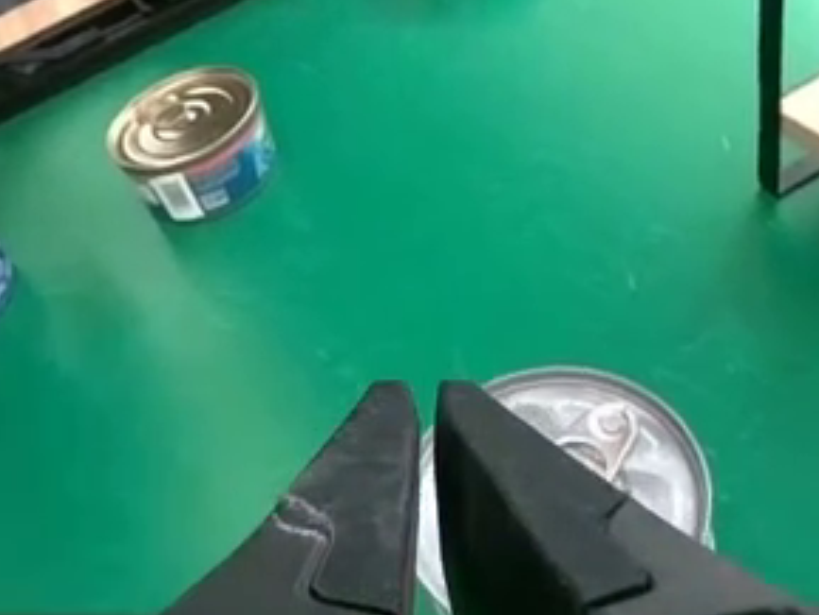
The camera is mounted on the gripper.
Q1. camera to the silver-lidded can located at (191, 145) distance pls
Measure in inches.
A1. 18.8 in

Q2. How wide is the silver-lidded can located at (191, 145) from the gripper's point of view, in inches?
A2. 3.0 in

